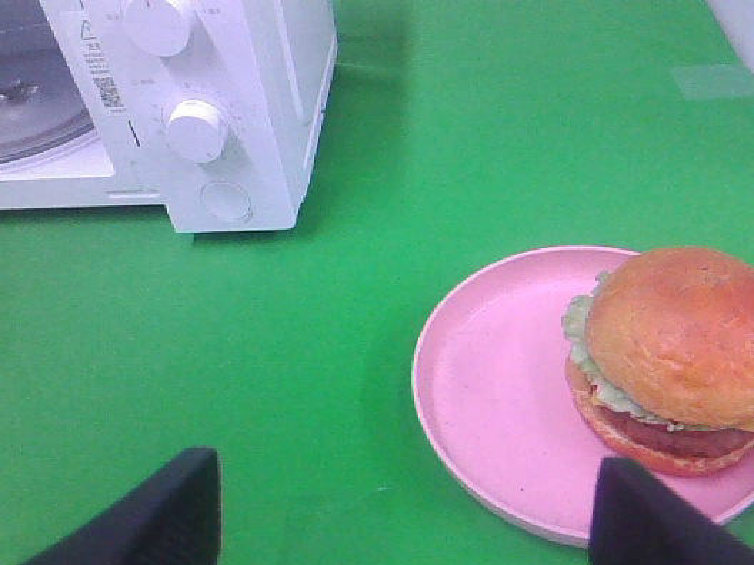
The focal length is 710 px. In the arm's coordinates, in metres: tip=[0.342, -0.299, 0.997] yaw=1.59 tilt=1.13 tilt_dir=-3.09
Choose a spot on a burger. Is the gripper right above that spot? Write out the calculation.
Burger: pixel (686, 358)
Going straight down, the gripper lands: below the image
Error right in the image ≈ 0.122 m
Error up in the image ≈ 0.155 m
Image right, in the arm's axes = (cos(yaw), sin(yaw)) = (cos(1.59), sin(1.59)) = (-0.019, 1.000)
Image up, in the arm's axes = (-sin(yaw), cos(yaw)) = (-1.000, -0.019)
Move = error right × image right + error up × image up = 0.122 × (-0.019, 1.000) + 0.155 × (-1.000, -0.019) = (-0.157, 0.119) m
Target = tip + move = (0.342, -0.299) + (-0.157, 0.119) = (0.185, -0.180) m
Length of the move = √((-0.157)² + 0.119²) = 0.197 m
Lined up (within 0.02 m)? 0.197 ≥ 0.02, so no
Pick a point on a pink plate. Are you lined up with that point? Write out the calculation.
Pink plate: pixel (497, 387)
Going straight down, the gripper lands: below the image
Error right in the image ≈ 0.043 m
Error up in the image ≈ 0.207 m
Image right, in the arm's axes = (cos(yaw), sin(yaw)) = (cos(1.59), sin(1.59)) = (-0.019, 1.000)
Image up, in the arm's axes = (-sin(yaw), cos(yaw)) = (-1.000, -0.019)
Move = error right × image right + error up × image up = 0.043 × (-0.019, 1.000) + 0.207 × (-1.000, -0.019) = (-0.208, 0.039) m
Target = tip + move = (0.342, -0.299) + (-0.208, 0.039) = (0.134, -0.260) m
Length of the move = √((-0.208)² + 0.039²) = 0.212 m
Lined up (within 0.02 m)? 0.212 ≥ 0.02, so no
